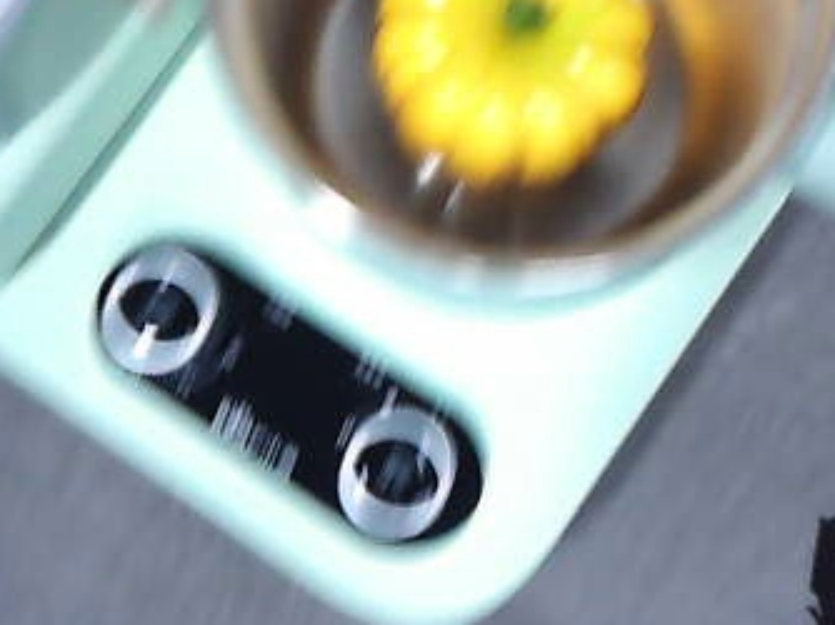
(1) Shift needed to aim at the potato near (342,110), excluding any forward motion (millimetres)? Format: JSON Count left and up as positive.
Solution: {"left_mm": null, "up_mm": null}
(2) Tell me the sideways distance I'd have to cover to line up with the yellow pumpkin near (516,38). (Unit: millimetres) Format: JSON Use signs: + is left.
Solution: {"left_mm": -32}
